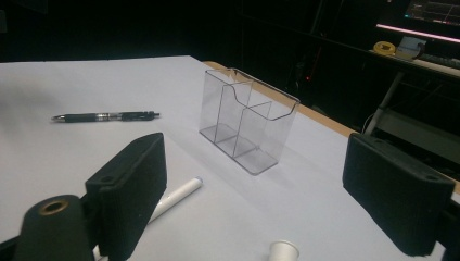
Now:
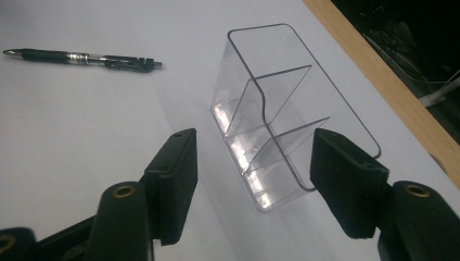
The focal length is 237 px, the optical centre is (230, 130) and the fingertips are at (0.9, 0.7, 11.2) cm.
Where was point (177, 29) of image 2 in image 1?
[163, 99]
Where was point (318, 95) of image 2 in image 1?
[262, 93]
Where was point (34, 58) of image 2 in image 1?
[72, 119]
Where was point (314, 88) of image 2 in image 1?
[259, 91]
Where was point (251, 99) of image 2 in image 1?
[227, 96]
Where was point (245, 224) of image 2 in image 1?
[245, 182]
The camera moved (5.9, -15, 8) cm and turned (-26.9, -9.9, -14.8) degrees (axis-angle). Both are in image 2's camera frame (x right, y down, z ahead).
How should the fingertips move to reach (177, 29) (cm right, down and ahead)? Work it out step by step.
Match in image 1: (163, 99)
Lens distortion: small
Without the rotation = (163, 99) rotated by (26.9, 9.9, 14.8) degrees = (224, -42)
Parallax in y = -42 - 29 = -71 px
Pixels from centre = -42 - 130 = -172 px
Depth = (focal length * move down - pixels from centre * move ahead) / parallax = (237 * (-15) - (-172) * 8) / (-71) = (-3555 - (-1376)) / (-71) = -2179 / (-71) = 30.7 cm
Right of the camera = (x - centre x) * depth / focal length = (177 - 230) * 30.7 / 237 = -6.9 cm
Down from the camera = (y - centre y) * depth / focal length = (29 - 130) * 30.7 / 237 = -13.1 cm
Offset = (right, down, depth) - fingertips = (-6.9, -13.1, 30.7) - (0.9, 0.7, 11.2) = (-7.8, -13.8, 19.5) cm
If I closed now, would that point be between the fingertips? no
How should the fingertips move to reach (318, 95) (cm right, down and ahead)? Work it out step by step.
Match in image 1: (262, 93)
Lens distortion: small
Without the rotation = (262, 93) rotated by (26.9, 9.9, 14.8) degrees = (345, -26)
Parallax in y = -26 - 95 = -121 px
Pixels from centre = -26 - 130 = -156 px
Depth = (focal length * move down - pixels from centre * move ahead) / parallax = (237 * (-15) - (-156) * 8) / (-121) = (-3555 - (-1248)) / (-121) = -2307 / (-121) = 19.1 cm
Right of the camera = (x - centre x) * depth / focal length = (318 - 230) * 19.1 / 237 = 7.1 cm
Down from the camera = (y - centre y) * depth / focal length = (95 - 130) * 19.1 / 237 = -2.8 cm
Offset = (right, down, depth) - fingertips = (7.1, -2.8, 19.1) - (0.9, 0.7, 11.2) = (6.2, -3.5, 7.9) cm
If I closed now, would that point be between the fingertips? no
